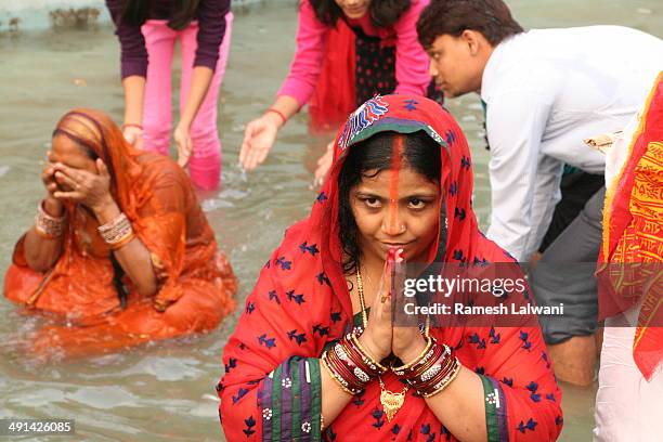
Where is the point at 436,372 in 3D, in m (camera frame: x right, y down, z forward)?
(0.25, 0.36, 2.56)

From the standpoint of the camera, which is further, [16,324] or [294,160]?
[294,160]

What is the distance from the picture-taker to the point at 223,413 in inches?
105

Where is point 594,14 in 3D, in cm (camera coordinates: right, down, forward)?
(240, -189, 980)

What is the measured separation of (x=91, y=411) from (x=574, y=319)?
6.20 feet

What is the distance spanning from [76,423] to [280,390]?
5.65 feet

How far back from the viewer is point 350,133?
2555mm

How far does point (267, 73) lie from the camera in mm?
8484

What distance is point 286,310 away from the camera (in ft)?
8.80

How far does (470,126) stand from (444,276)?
15.4 feet

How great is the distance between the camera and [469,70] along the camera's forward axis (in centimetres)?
402

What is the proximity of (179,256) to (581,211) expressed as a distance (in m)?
1.64

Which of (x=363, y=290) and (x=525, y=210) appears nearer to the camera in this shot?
(x=363, y=290)

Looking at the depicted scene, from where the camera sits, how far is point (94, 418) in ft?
13.3

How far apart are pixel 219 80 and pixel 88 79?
2.53 metres

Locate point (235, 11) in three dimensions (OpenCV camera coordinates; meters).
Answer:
(-0.90, -1.96, 10.01)

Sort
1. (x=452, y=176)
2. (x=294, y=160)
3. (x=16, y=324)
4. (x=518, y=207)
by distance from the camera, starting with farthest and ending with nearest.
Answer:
(x=294, y=160)
(x=16, y=324)
(x=518, y=207)
(x=452, y=176)

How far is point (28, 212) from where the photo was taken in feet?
19.5

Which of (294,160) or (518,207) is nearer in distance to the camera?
(518,207)

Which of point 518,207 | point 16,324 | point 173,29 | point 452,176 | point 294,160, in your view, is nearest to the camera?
point 452,176

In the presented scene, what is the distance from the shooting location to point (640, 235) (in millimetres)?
2826

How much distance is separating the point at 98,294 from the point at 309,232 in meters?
1.99

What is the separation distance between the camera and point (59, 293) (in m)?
4.51
